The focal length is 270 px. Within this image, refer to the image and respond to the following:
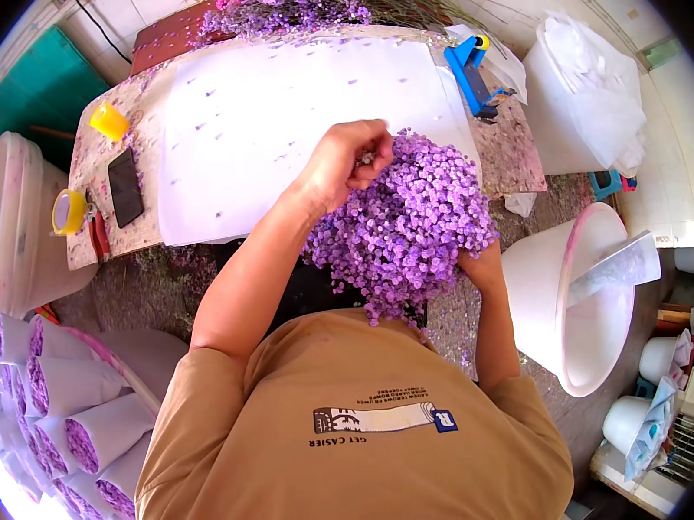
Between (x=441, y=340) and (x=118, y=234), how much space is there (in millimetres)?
1260

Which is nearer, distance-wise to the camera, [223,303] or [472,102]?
[223,303]

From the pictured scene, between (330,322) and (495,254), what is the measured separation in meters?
0.263

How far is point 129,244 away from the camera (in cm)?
40.2

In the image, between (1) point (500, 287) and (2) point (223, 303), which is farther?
(1) point (500, 287)

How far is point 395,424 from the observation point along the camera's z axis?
209 mm

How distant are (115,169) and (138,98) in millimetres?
1377

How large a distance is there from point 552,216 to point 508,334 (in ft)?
4.800

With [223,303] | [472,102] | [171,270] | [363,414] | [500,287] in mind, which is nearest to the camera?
[363,414]

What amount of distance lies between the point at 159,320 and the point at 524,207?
1905 mm

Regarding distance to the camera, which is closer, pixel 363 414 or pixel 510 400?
pixel 363 414

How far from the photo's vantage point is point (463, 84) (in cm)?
49.1

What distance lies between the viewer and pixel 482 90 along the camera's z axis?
0.478 metres

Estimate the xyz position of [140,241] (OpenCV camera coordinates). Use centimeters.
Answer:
(-39.9, -4.1, 40.4)

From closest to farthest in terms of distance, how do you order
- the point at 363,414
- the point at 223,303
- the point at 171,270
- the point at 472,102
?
the point at 363,414
the point at 223,303
the point at 472,102
the point at 171,270

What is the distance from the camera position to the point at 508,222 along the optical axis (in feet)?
4.047

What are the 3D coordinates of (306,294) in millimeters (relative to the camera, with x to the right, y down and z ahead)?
(-64, 55, 418)

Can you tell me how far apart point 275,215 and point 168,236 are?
0.962ft

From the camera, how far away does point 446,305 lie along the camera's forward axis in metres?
1.149

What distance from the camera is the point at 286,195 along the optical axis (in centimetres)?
26.5

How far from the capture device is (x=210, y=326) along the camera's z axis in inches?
10.81

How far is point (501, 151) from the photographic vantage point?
20.23 inches

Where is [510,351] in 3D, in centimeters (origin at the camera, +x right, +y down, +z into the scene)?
(27.6, 15.1, 36.9)
